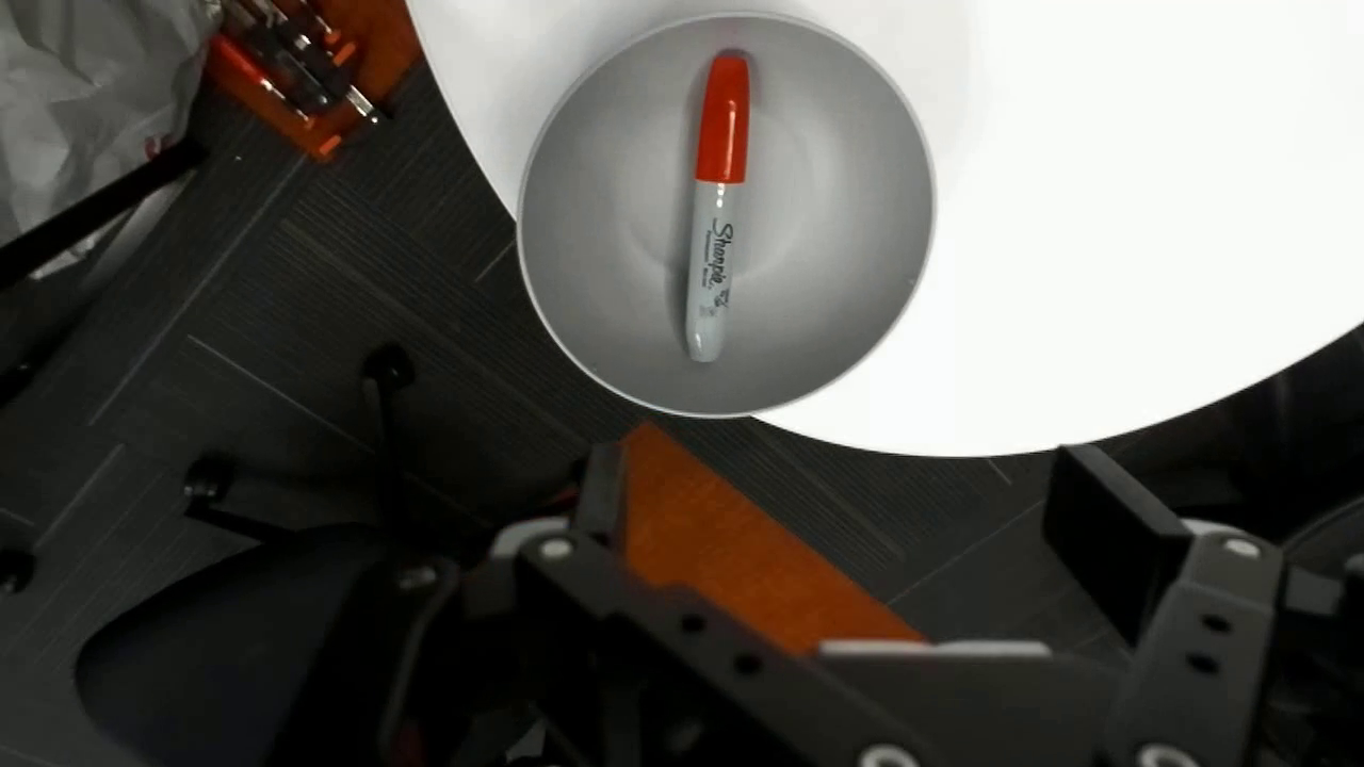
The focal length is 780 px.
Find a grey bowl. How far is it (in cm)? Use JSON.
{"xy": [858, 244], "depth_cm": 36.2}
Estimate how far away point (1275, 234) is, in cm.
40.4
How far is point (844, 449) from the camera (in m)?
1.379
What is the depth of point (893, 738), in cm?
7.2
